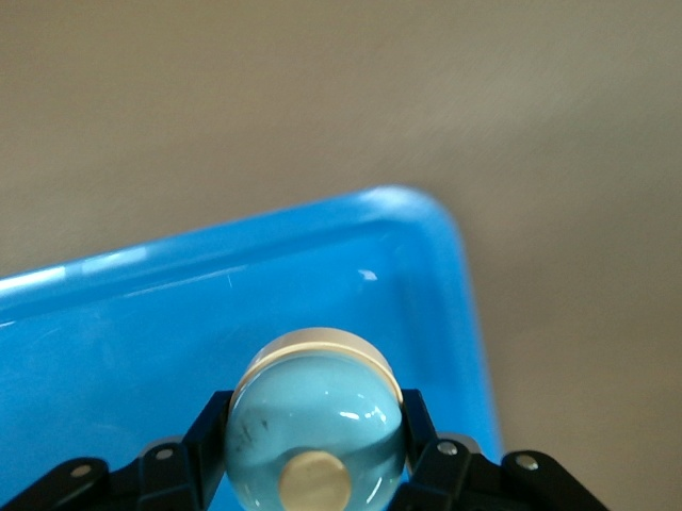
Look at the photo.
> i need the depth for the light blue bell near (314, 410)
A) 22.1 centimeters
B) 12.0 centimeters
B
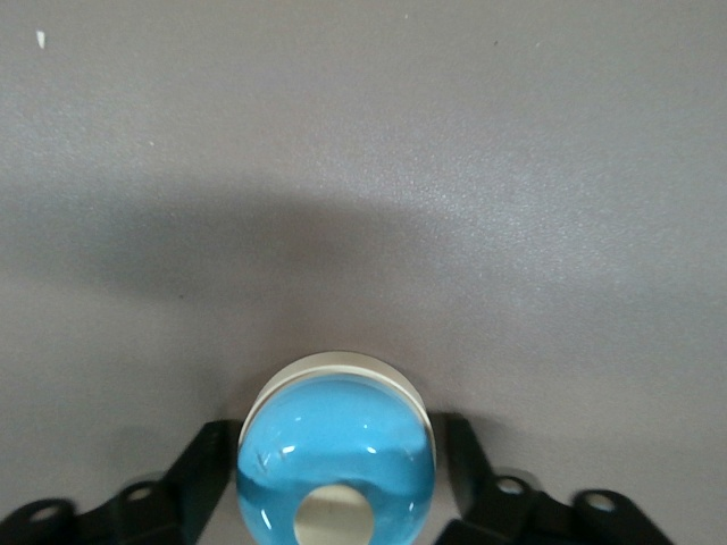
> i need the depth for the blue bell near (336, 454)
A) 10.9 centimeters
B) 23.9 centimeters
A
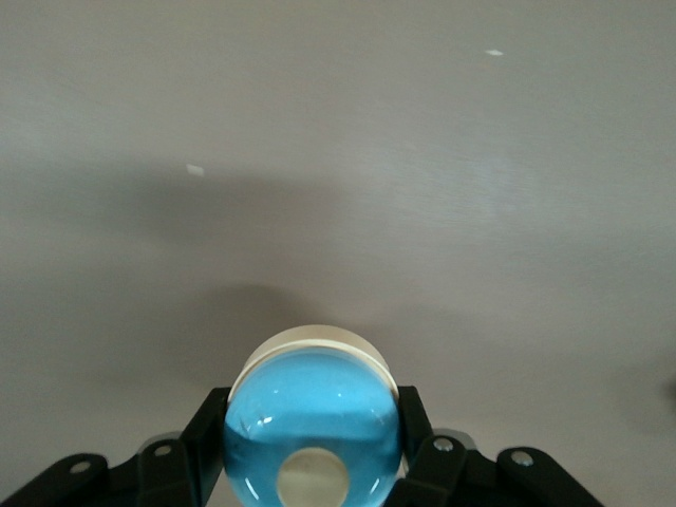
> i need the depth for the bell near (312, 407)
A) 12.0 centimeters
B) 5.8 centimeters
A
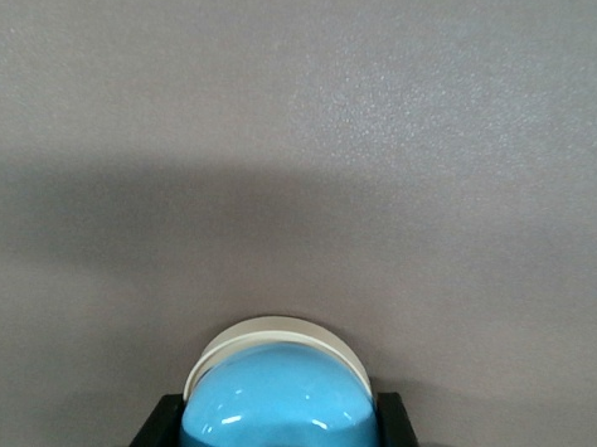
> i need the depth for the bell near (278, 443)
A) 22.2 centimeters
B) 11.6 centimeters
B
